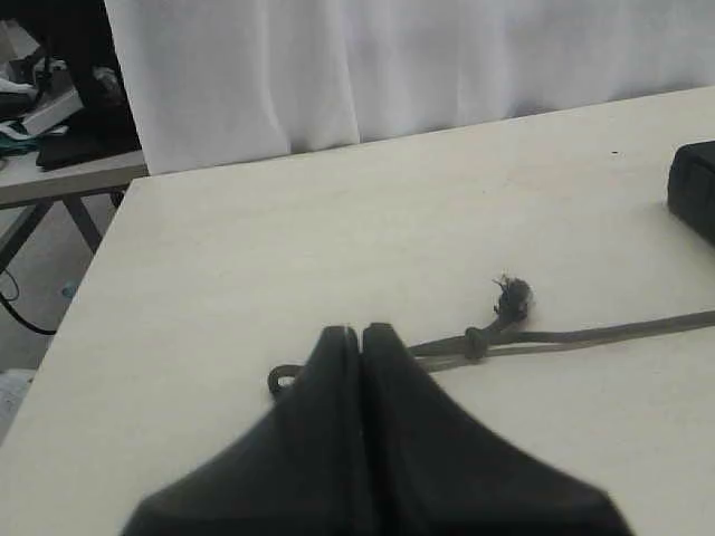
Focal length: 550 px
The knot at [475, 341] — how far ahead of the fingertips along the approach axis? 221 millimeters
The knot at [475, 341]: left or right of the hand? right
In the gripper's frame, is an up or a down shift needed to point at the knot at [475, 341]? down
